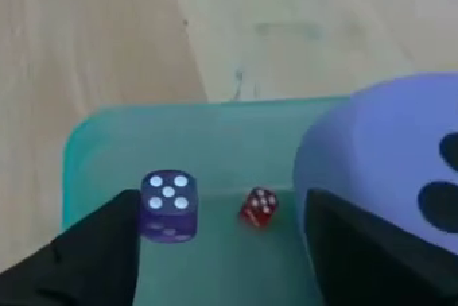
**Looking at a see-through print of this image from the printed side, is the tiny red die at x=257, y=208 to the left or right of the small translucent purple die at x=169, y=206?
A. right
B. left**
A. right

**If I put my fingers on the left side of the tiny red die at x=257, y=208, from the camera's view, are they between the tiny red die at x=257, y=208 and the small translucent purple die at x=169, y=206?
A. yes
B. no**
A. yes

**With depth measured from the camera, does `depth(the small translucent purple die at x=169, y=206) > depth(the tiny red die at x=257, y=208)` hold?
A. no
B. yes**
A. no

